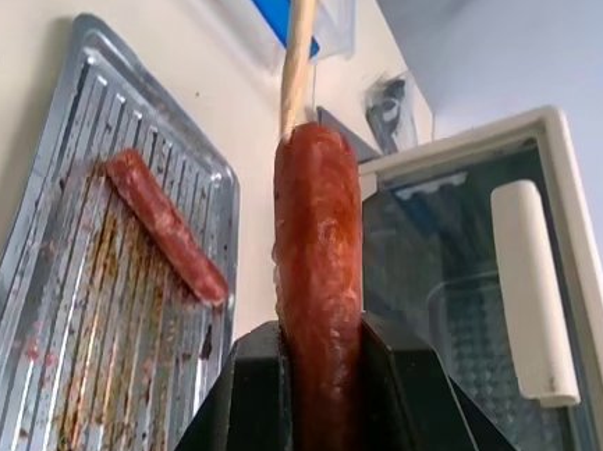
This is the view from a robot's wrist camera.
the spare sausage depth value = 25.8cm.
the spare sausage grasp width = 1.8cm.
